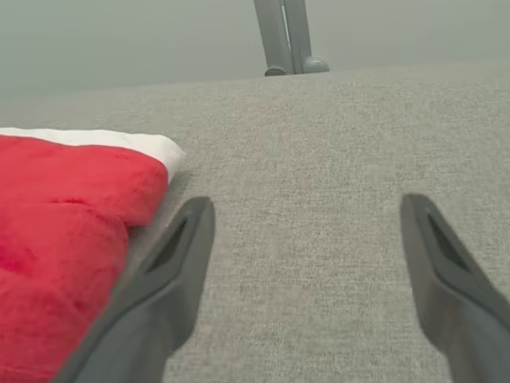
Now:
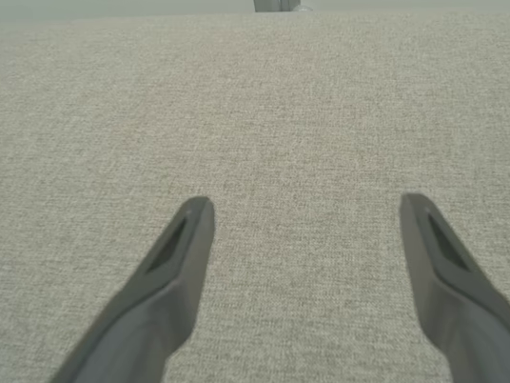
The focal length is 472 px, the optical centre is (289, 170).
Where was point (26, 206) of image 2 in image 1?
hidden
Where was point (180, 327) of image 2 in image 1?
on the gripper
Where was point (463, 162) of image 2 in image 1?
[496, 253]
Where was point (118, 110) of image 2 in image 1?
hidden
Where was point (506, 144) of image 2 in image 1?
out of view
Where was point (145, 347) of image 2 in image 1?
on the gripper
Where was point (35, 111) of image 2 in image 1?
hidden
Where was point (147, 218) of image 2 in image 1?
hidden
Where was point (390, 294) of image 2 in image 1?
out of view
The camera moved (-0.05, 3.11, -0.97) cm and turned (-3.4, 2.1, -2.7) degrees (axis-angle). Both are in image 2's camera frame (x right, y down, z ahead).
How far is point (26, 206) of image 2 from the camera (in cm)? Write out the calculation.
In image 1: hidden, so can't triangulate
Depth ≈ 22.2 cm
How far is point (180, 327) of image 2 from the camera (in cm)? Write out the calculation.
In image 1: it moves with the camera, so can't triangulate
Depth ≈ 8.6 cm
